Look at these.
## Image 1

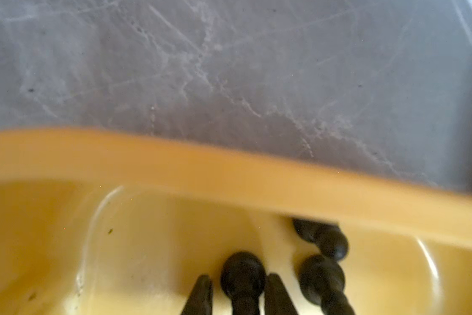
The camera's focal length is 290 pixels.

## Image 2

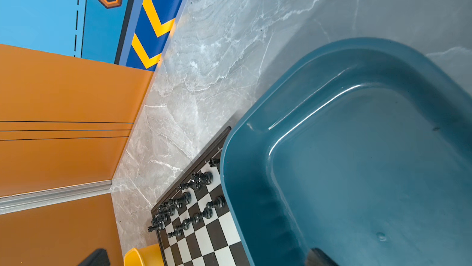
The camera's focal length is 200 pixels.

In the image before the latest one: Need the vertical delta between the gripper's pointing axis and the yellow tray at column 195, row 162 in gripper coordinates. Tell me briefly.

Nudge it 69 mm up.

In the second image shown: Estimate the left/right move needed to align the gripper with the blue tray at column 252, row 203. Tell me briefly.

Maybe 50 mm to the right.

